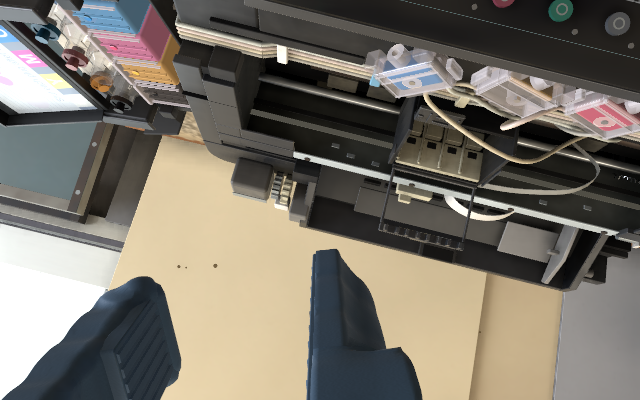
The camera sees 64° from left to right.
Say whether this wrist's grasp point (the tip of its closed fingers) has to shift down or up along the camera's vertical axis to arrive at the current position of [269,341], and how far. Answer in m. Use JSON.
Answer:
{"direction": "down", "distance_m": 0.161}

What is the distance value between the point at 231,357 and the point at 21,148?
0.44 meters

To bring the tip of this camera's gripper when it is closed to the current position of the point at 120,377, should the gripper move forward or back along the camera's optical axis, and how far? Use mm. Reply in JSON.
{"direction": "back", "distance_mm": 47}

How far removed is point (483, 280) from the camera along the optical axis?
744mm

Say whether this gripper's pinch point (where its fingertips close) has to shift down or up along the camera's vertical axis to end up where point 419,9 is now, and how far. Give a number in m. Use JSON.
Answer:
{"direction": "up", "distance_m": 0.128}

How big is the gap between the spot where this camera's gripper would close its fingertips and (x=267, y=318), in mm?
549

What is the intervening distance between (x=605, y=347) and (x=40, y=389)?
2.570ft

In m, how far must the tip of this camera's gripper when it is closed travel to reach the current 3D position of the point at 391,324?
0.56

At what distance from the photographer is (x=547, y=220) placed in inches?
19.90

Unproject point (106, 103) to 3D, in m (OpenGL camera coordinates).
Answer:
(-0.208, 0.094, -0.499)

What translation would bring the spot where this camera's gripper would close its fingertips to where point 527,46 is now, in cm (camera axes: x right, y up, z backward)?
(10.3, 11.1, -6.1)

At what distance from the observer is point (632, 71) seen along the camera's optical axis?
0.823 ft

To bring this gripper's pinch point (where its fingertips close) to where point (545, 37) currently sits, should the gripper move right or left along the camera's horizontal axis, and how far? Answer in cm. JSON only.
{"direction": "right", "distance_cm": 11.0}

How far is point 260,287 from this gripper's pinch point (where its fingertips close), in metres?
0.55

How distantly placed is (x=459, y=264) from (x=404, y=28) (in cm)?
32.2

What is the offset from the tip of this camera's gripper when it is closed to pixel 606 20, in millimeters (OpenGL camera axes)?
(138, 122, -55)

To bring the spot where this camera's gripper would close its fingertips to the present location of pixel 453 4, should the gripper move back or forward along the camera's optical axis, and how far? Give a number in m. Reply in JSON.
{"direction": "forward", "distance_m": 0.057}

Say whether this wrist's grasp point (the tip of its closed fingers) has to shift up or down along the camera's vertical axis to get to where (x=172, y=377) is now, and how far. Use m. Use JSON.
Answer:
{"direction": "down", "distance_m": 0.027}

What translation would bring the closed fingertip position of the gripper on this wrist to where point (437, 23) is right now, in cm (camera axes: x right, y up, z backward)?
(5.8, 12.2, -6.0)

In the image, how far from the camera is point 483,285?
0.74 metres
